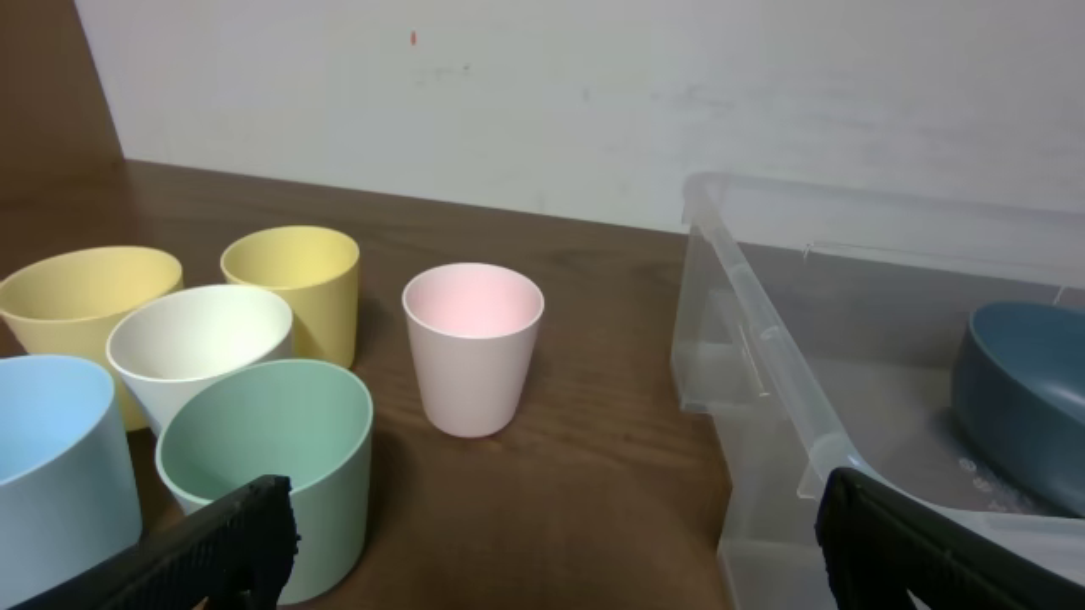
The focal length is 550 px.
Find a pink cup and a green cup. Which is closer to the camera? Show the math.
Pink cup: pixel (472, 304), depth ≈ 34.2 cm
Green cup: pixel (277, 421), depth ≈ 25.4 cm
Depths: 25.4 < 34.2
Closer: green cup
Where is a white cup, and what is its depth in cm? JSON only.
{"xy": [212, 329], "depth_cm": 29.1}
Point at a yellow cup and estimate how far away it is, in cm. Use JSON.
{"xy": [70, 295], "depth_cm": 30.3}
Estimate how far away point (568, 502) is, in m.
0.299
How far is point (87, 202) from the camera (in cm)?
54.5
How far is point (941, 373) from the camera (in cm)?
42.3
